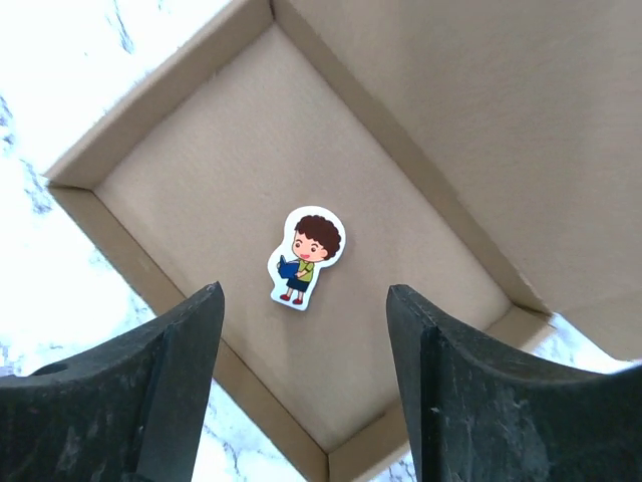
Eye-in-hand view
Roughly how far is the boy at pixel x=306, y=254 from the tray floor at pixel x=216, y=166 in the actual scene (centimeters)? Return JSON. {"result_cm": 6.7}
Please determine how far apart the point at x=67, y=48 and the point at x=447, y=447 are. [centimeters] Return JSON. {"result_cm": 24.4}
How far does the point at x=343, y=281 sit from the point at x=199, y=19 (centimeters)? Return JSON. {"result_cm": 15.3}
